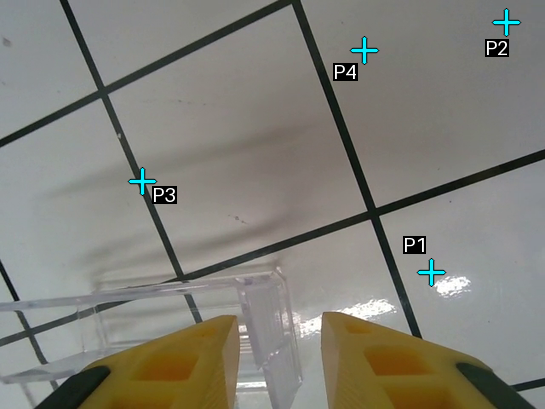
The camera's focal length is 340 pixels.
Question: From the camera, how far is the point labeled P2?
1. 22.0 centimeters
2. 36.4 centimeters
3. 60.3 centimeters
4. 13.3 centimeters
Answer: 4. 13.3 centimeters

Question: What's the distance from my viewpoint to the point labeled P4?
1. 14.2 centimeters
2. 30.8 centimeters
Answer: 1. 14.2 centimeters

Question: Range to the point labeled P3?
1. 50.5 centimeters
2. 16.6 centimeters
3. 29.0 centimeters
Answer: 2. 16.6 centimeters

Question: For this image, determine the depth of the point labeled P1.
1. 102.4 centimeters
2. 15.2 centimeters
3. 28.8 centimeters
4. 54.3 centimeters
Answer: 2. 15.2 centimeters

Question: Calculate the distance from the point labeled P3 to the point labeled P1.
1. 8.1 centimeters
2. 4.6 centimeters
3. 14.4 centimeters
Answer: 3. 14.4 centimeters

